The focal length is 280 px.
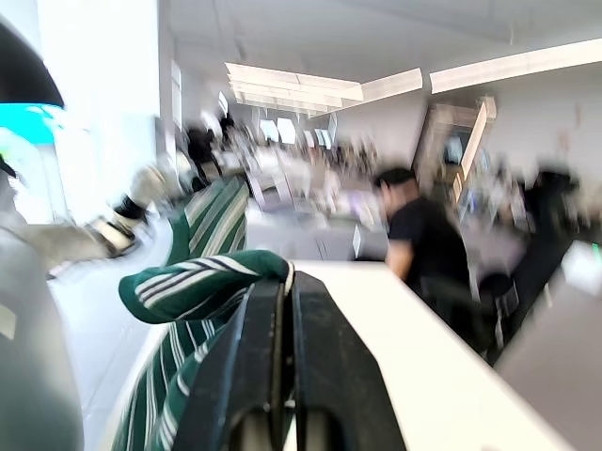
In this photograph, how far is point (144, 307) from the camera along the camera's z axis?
10.2 cm

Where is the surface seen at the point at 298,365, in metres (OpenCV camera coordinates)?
(0.000, 0.025, 0.060)

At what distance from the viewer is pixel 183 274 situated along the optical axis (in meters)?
0.101

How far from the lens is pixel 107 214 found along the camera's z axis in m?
0.499

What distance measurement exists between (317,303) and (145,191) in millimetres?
517

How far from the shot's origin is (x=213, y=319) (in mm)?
106

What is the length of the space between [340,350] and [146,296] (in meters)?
0.075

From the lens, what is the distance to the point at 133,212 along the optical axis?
0.502 meters

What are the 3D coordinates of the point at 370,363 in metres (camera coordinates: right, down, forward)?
(0.015, 0.026, 0.062)

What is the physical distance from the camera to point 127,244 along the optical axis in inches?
19.69

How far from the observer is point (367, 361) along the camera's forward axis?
0.203 feet

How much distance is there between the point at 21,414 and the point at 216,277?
1.009 feet

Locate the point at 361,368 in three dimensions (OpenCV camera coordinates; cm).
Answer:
(1.3, 2.6, 6.0)

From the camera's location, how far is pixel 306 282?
0.267ft

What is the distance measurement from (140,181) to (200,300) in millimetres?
479

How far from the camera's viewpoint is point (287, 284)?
8.5 cm

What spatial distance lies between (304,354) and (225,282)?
4.6 cm
